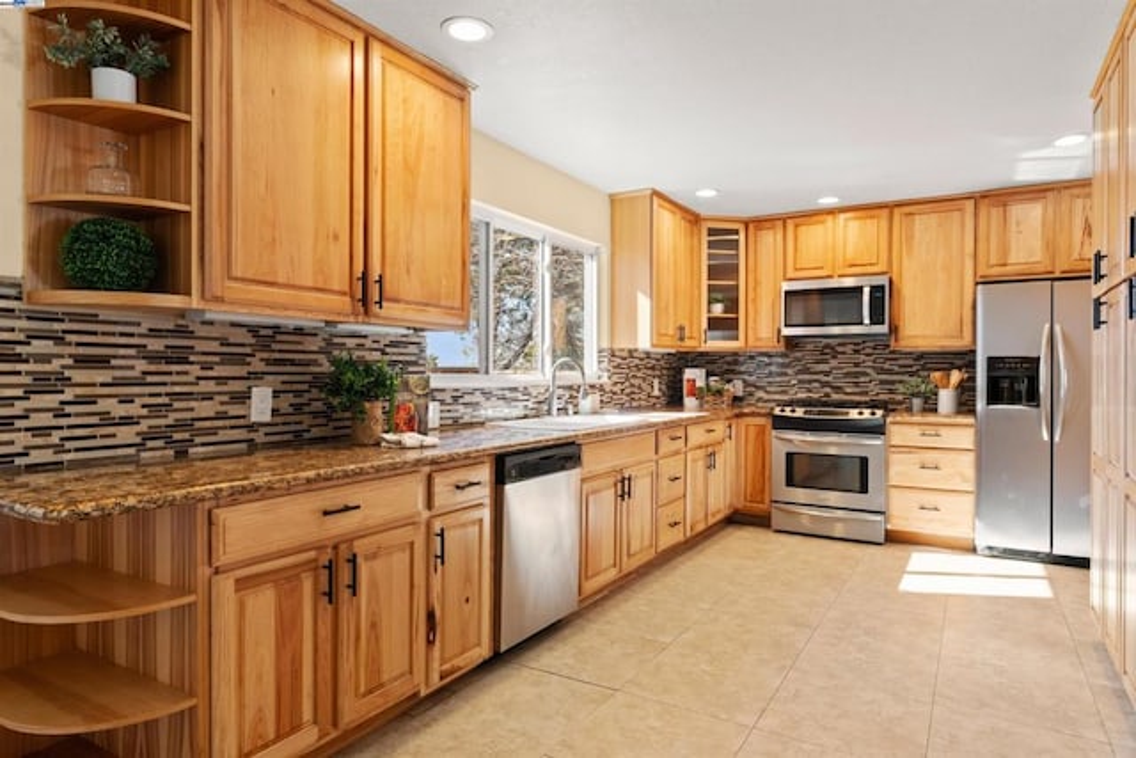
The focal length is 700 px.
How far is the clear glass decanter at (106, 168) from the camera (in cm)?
191.2
